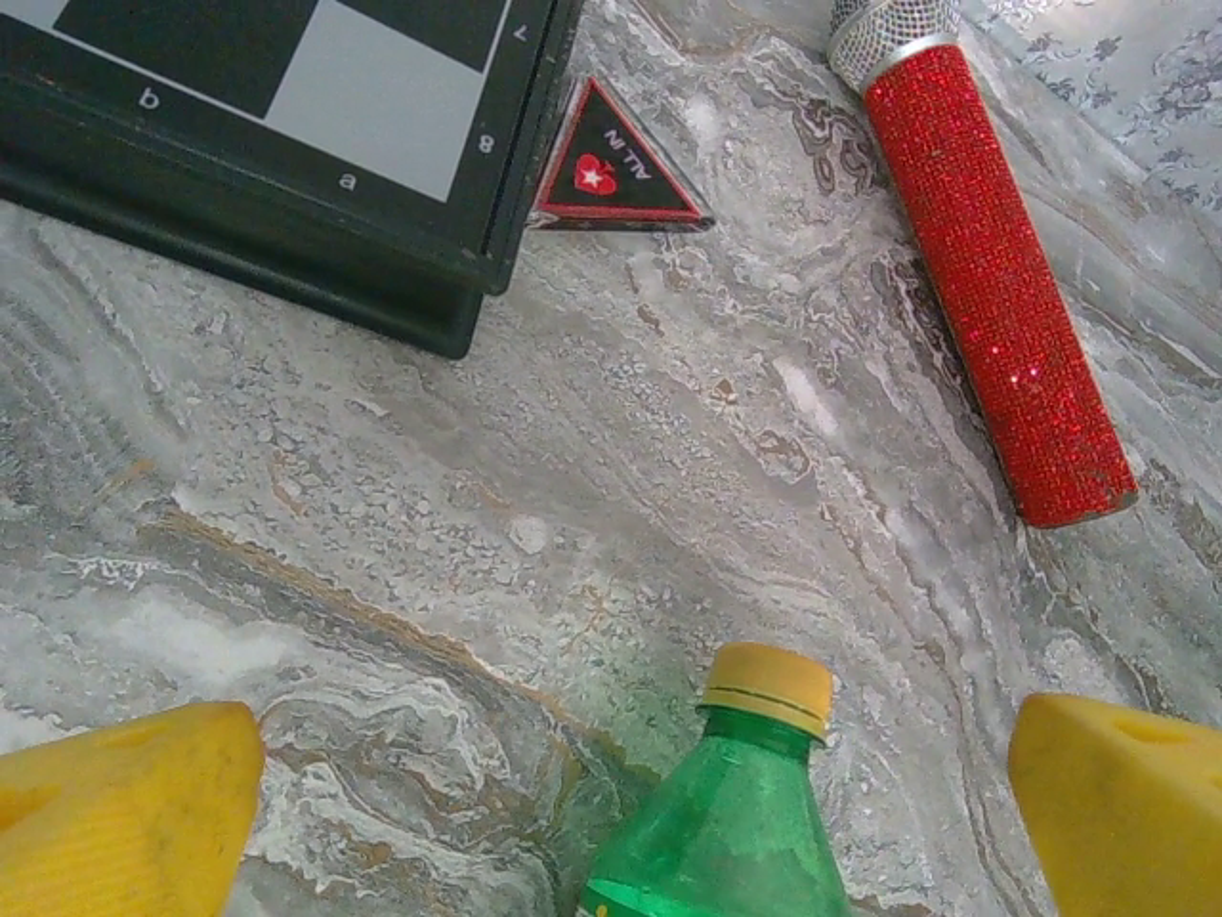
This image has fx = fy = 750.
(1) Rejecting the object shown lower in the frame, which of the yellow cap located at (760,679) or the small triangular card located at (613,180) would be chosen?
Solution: The small triangular card.
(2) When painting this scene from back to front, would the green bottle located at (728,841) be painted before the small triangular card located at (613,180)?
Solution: No.
